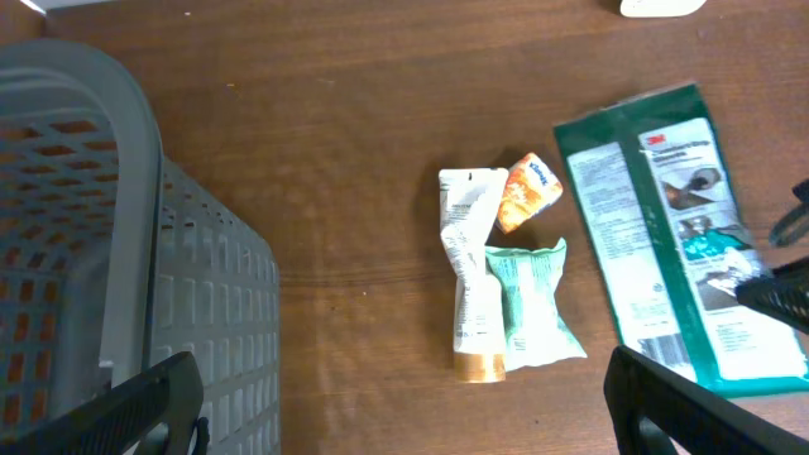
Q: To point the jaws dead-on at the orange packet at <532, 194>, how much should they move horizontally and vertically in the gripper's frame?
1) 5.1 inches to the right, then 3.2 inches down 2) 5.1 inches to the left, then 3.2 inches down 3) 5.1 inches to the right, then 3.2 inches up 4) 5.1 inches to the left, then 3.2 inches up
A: 1
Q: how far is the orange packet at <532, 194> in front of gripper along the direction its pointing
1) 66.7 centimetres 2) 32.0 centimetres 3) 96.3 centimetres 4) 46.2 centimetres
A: 2
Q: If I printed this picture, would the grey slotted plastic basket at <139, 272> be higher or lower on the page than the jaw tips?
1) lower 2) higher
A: 2
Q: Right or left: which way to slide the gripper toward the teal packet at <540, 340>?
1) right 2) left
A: 1
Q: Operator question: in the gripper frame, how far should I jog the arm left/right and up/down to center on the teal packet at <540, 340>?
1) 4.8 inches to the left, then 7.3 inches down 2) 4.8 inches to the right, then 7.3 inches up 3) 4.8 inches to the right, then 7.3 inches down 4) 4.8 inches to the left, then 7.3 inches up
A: 3
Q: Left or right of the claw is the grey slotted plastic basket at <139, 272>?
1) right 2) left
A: 2
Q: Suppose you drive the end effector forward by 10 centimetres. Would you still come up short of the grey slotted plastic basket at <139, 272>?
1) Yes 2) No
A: 2
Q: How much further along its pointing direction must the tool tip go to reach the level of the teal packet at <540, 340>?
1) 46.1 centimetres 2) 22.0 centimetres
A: 2
